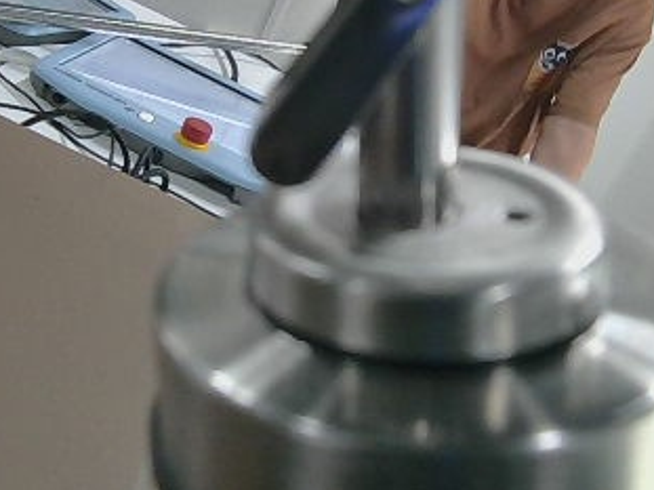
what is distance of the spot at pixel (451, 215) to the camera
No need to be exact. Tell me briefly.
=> The camera is 7 inches from the spot at pixel (451, 215).
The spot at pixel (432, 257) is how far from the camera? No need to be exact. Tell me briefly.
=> Around 7 inches.
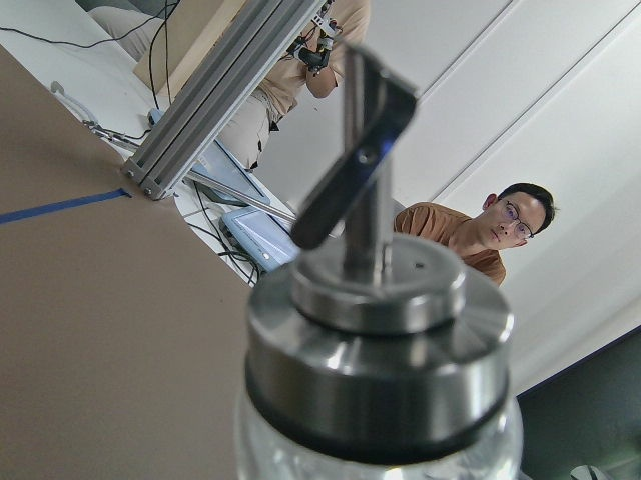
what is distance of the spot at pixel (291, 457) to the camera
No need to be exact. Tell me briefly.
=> The camera is 7 inches from the spot at pixel (291, 457).
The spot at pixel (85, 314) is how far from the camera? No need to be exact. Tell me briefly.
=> Around 16 inches.
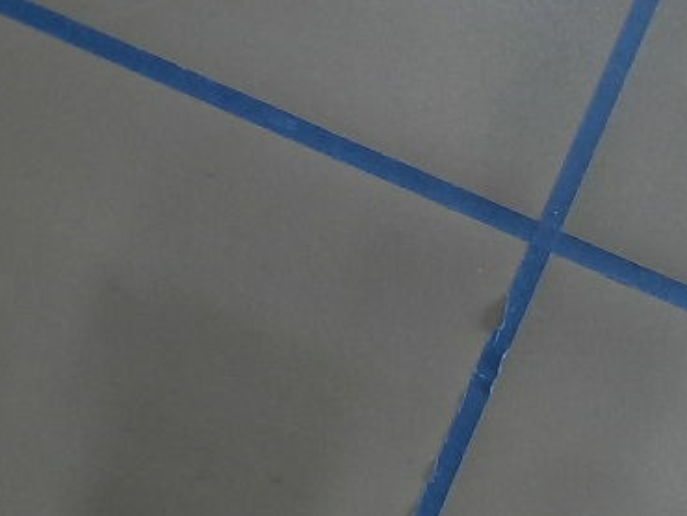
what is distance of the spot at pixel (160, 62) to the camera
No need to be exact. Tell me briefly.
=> The camera is 15 inches from the spot at pixel (160, 62).
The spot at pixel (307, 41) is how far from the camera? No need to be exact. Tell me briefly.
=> Around 15 inches.
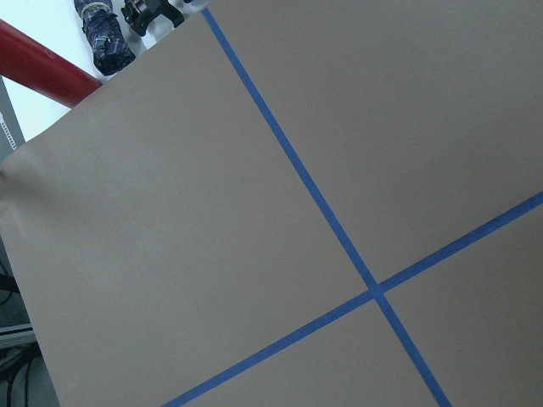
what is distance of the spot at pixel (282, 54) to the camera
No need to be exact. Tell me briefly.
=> The camera is 18 inches from the spot at pixel (282, 54).
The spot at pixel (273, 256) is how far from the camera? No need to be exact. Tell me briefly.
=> Around 17 inches.
